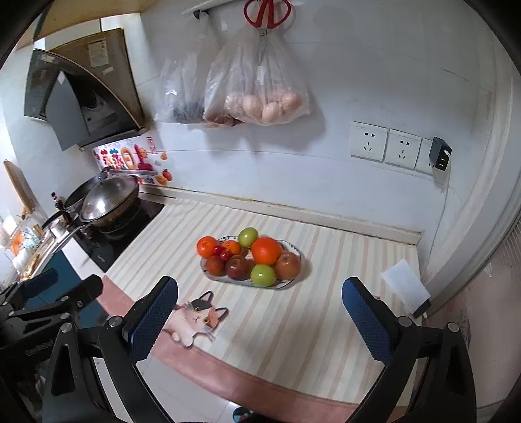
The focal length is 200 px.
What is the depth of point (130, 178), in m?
0.730
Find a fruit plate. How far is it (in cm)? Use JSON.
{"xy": [221, 278], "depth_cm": 51.2}
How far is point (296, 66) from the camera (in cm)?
34.5
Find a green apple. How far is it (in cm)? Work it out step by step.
Pixel: (248, 235)
Edge pixels: (241, 244), (254, 228)
Size in pixels = √((254 - 241)² + (244 - 228)²) = 21 px
Actual size ≈ 5.7 cm
Depth = focal length · actual size / size in pixels = 200 · 5.7 / 21 = 54.3 cm
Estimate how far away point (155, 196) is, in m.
0.899
